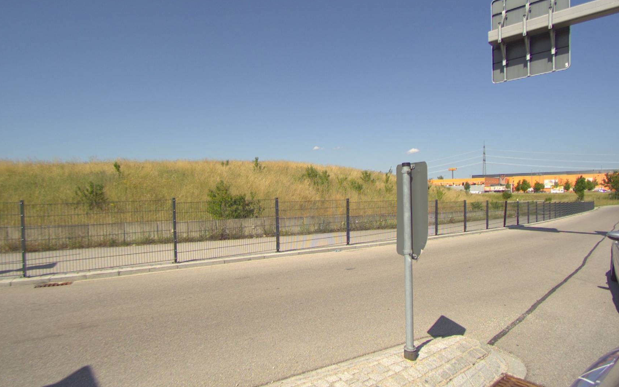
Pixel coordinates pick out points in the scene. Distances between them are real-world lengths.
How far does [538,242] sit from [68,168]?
73.9 feet

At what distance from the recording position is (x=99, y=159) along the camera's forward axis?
79.5 ft

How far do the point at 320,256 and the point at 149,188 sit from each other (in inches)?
475

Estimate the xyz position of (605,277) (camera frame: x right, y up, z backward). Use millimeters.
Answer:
(5684, -1548, -7071)

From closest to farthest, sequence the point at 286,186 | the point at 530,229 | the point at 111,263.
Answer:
the point at 111,263 < the point at 530,229 < the point at 286,186

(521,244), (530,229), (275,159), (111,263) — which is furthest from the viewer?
(275,159)

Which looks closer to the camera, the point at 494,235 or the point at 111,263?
the point at 111,263

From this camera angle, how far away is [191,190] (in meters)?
19.0

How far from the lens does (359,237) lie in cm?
1340

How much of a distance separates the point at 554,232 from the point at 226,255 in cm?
1573

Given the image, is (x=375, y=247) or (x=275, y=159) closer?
(x=375, y=247)

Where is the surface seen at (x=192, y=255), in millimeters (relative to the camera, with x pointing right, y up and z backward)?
(-2945, -1498, -8975)

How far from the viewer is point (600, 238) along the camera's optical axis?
14447 millimetres

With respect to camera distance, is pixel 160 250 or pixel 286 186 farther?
pixel 286 186

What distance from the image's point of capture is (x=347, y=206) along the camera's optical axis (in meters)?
23.4

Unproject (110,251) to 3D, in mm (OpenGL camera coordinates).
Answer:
(-5589, -1551, -9977)

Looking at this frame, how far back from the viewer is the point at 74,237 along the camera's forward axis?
1076 centimetres

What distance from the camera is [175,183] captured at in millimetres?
20566

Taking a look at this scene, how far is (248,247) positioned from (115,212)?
318 inches

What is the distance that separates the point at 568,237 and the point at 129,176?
20.1 m

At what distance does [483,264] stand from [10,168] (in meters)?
22.3

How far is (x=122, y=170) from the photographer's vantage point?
67.3 ft

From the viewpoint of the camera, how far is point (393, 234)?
588 inches
